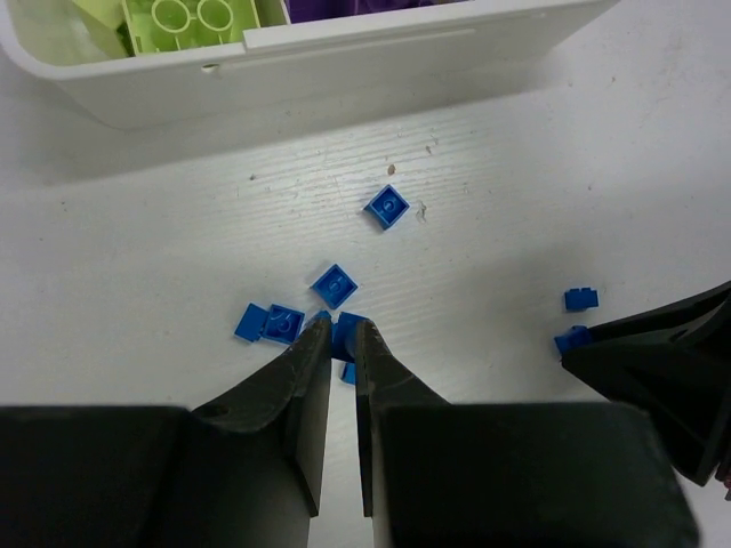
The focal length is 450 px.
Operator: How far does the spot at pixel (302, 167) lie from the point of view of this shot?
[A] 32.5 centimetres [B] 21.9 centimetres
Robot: [B]
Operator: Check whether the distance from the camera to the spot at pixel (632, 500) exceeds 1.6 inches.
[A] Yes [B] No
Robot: [B]
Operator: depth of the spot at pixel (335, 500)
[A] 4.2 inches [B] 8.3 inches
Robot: [B]
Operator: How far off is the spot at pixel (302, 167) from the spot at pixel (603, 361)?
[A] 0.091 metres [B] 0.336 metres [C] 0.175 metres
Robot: [C]
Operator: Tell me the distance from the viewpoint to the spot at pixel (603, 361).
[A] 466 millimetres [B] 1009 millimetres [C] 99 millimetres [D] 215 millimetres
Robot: [D]
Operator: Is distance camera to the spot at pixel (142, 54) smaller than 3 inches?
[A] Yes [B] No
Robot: [B]
